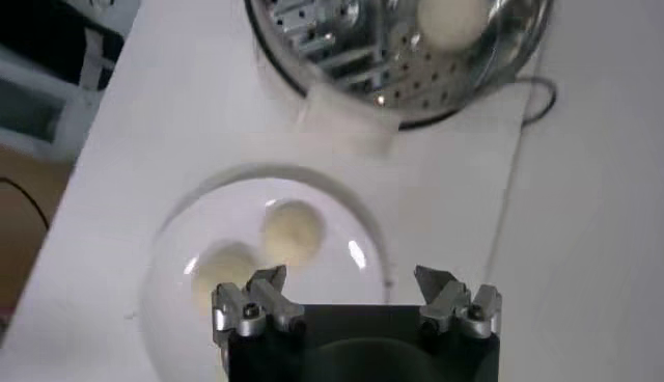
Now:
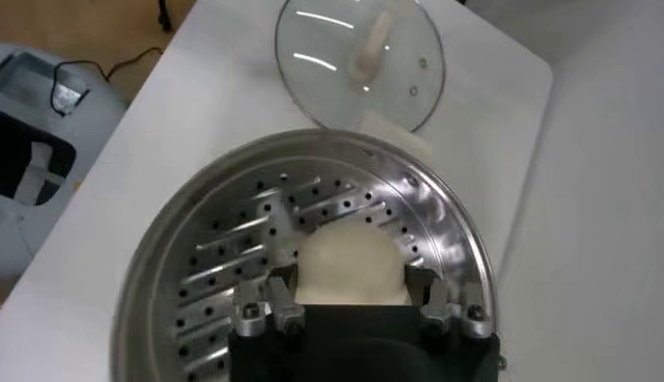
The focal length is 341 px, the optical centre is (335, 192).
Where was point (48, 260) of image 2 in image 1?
[140, 35]
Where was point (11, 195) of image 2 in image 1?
[76, 82]
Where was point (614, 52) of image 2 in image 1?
out of view
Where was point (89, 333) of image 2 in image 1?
[186, 94]
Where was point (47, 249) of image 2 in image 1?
[138, 26]
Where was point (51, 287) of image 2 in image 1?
[147, 57]
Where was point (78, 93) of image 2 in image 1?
out of view
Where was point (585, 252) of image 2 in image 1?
out of view
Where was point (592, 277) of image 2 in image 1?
out of view
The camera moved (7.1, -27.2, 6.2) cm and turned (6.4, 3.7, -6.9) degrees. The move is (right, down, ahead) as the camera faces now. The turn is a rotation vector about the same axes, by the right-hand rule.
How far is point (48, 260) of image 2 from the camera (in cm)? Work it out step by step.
In image 1: (140, 35)
Lens distortion: small
With the camera's turn undone = (140, 35) rotated by (-6.4, -3.7, 6.9) degrees = (138, 51)
Parallax in y = 51 - 260 = -209 px
Pixels from centre = 51 - 192 = -141 px
Depth = (focal length * move down - pixels from centre * move ahead) / parallax = (341 * (-27.2) - (-141) * 6.2) / (-209) = (-9275.2 - (-874.2)) / (-209) = -8401 / (-209) = 40.2 cm
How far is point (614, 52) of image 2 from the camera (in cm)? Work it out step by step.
In image 1: out of view, so can't triangulate
Depth ~ 54.8 cm
